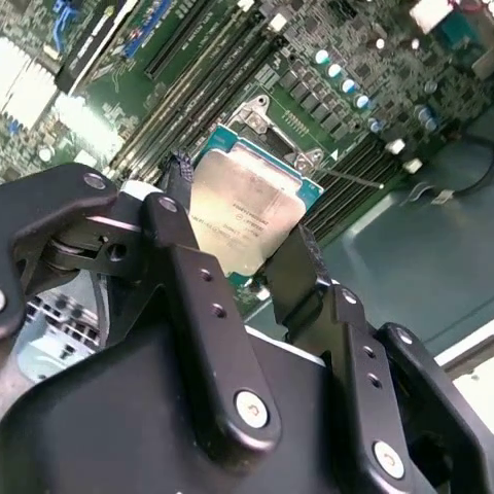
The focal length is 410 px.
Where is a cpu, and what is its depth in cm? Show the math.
Location: (245, 209)
Endpoints: (194, 167), (283, 240)
Size in pixels = √((283 − 194)² + (240 − 167)²) = 115 px
Physical size ≈ 4.4 cm
Distance from the camera = focal length × physical size / size in pixels = 410 × 4.4 / 115 = 15.7 cm
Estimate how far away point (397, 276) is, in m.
0.255
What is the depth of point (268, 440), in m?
0.062
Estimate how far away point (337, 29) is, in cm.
25.4
